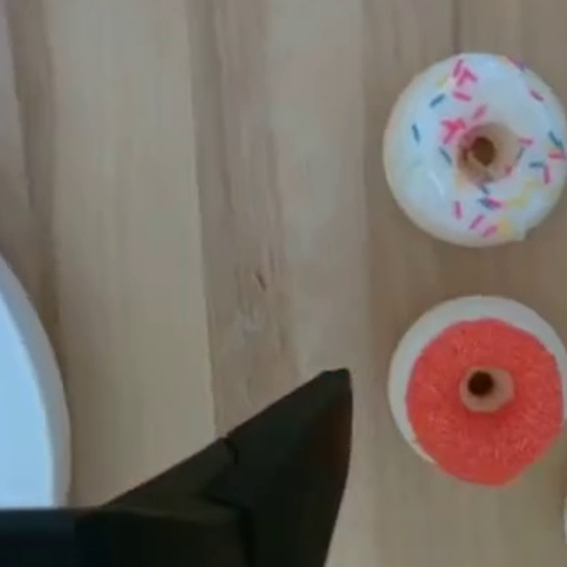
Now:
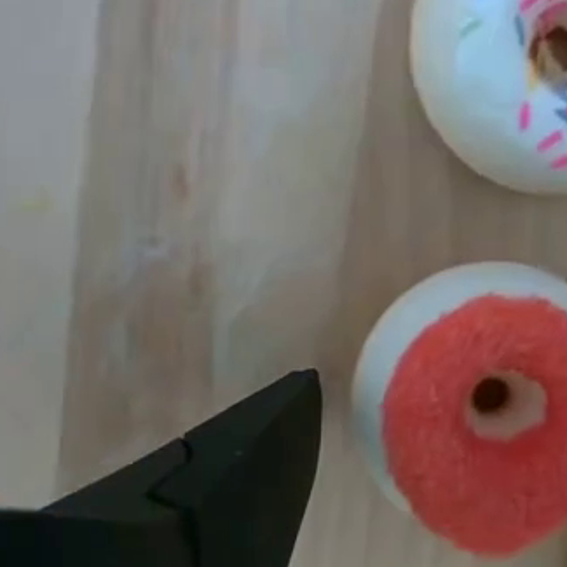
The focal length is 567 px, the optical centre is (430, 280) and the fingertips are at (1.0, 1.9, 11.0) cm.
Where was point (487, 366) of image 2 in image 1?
[466, 367]
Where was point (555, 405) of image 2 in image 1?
[519, 385]
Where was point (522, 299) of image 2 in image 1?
[480, 321]
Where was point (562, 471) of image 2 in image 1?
[528, 427]
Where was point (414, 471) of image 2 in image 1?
[431, 438]
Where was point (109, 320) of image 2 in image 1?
[233, 377]
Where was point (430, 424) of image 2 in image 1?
[436, 408]
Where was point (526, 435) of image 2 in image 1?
[504, 406]
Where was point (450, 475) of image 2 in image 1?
[455, 437]
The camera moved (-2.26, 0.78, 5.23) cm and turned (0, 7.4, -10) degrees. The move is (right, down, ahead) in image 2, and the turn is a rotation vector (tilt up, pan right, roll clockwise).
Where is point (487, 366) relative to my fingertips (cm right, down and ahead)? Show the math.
Match in image 1: (466, 367)
Lens distortion: small
With the camera's turn undone = (466, 367) rotated by (0, -7.4, 10) degrees = (377, 366)
Shift in x = 377 − 487 = -110 px
Pixels from centre = 377 − 430 = -53 px
Depth = (focal length × move right − pixels from centre × move ahead) / shift = (567 × (-2.26) − (-53) × 5.23) / (-110) = (-1281.42 − (-277.19)) / (-110) = -1004.23 / (-110) = 9.1 cm
Right of the camera = (x − centre x) × depth / focal length = (487 − 430) × 9.1 / 567 = 0.9 cm
Down from the camera = (y − centre y) × depth / focal length = (366 − 280) × 9.1 / 567 = 1.4 cm
Offset = (right, down, depth) − fingertips = (0.9, 1.4, 9.1) − (1.0, 1.9, 11.0) = (-0.1, -0.5, -1.9) cm
Between the fingers? maybe
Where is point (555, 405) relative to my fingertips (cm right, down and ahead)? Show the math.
Match in image 1: (519, 385)
Lens distortion: small
With the camera's turn undone = (519, 385) rotated by (0, -7.4, 10) degrees = (426, 391)
Shift in x = 426 − 555 = -129 px
Pixels from centre = 426 − 430 = -4 px
Depth = (focal length × move right − pixels from centre × move ahead) / shift = (567 × (-2.26) − (-4) × 5.23) / (-129) = (-1281.42 − (-20.92)) / (-129) = -1260.5 / (-129) = 9.8 cm
Right of the camera = (x − centre x) × depth / focal length = (555 − 430) × 9.8 / 567 = 2.2 cm
Down from the camera = (y − centre y) × depth / focal length = (405 − 280) × 9.8 / 567 = 2.2 cm
Offset = (right, down, depth) − fingertips = (2.2, 2.2, 9.8) − (1.0, 1.9, 11.0) = (1.2, 0.3, -1.2) cm
Between the fingers? yes
